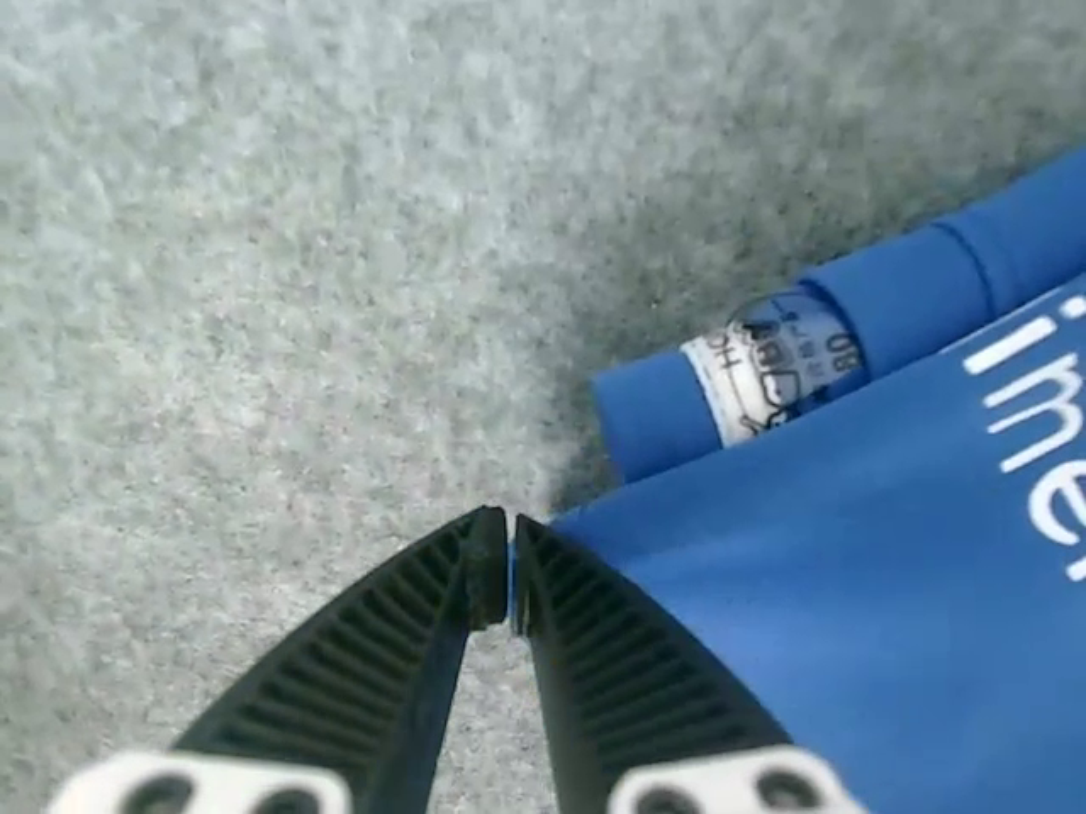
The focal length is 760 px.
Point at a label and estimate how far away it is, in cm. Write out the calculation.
Pixel: (772, 365)
Endpoints: (706, 399), (839, 317)
Size in pixels = √((839 - 706)² + (399 - 317)²) = 156 px
Real size ≈ 2.5 cm
Distance = focal length × real size / size in pixels = 760 × 2.5 / 156 = 12.2 cm
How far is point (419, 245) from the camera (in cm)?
13.2
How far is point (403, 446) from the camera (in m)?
0.145
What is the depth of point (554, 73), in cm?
12.3
